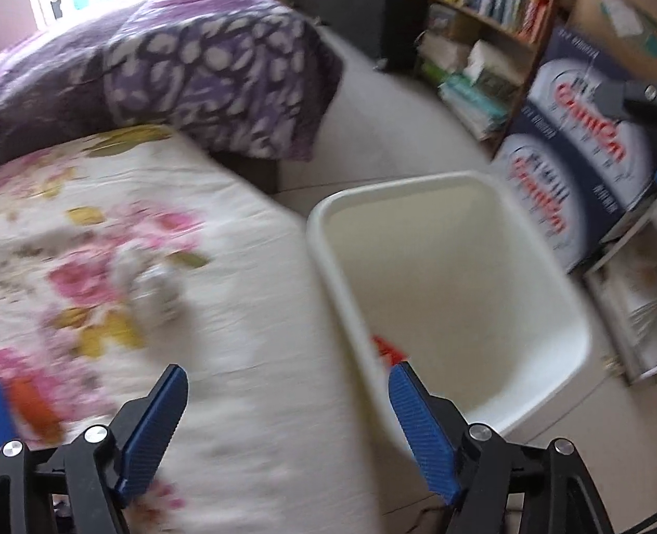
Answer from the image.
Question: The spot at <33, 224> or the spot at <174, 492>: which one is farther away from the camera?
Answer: My answer is the spot at <33, 224>.

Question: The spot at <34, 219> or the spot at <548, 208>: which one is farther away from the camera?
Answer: My answer is the spot at <548, 208>.

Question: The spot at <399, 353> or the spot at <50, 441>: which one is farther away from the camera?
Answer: My answer is the spot at <399, 353>.

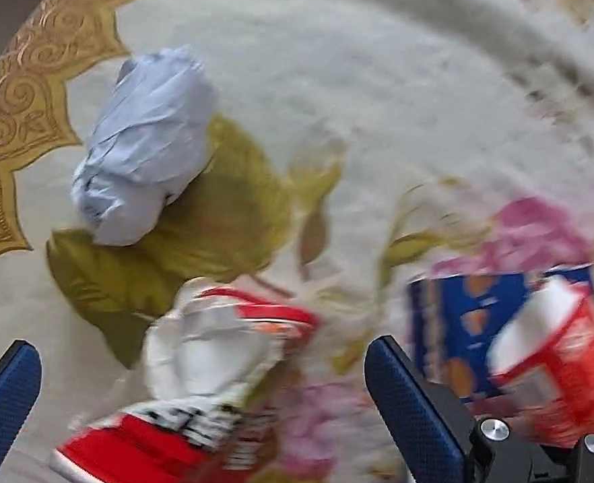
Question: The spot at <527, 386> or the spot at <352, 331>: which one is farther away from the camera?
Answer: My answer is the spot at <352, 331>.

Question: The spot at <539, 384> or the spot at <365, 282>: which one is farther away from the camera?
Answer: My answer is the spot at <365, 282>.

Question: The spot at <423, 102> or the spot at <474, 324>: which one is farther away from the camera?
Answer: My answer is the spot at <423, 102>.

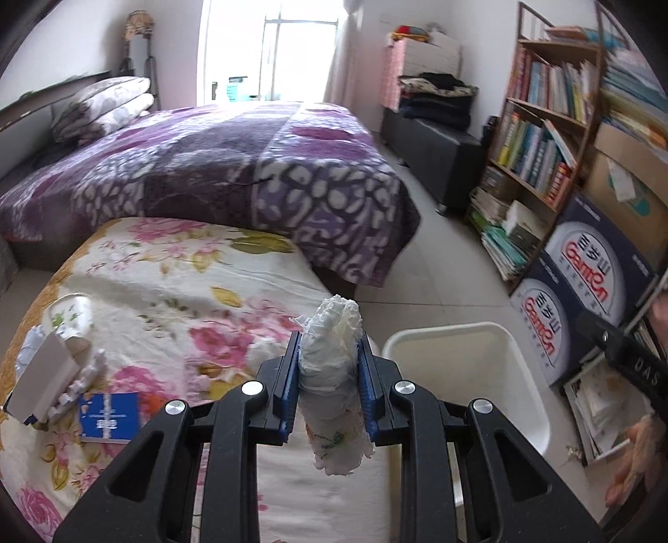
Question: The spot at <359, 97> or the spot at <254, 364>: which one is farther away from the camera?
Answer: My answer is the spot at <359, 97>.

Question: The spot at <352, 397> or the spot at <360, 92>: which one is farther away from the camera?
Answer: My answer is the spot at <360, 92>.

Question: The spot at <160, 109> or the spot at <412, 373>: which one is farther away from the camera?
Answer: My answer is the spot at <160, 109>.

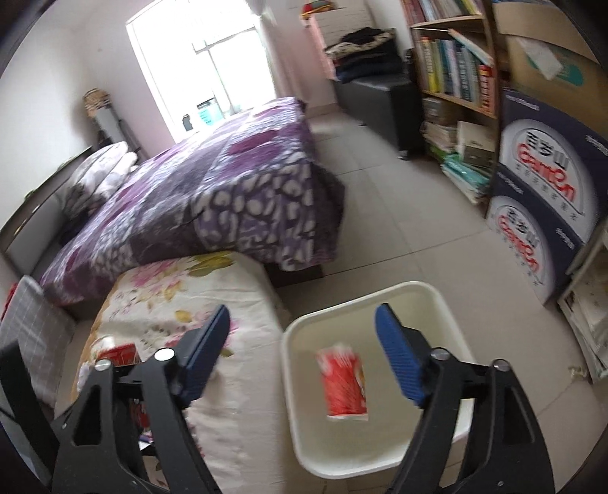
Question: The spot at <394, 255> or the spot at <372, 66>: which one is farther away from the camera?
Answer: My answer is the spot at <372, 66>.

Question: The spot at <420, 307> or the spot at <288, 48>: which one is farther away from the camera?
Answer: My answer is the spot at <288, 48>.

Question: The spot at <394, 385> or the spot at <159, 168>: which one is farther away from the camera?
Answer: My answer is the spot at <159, 168>.

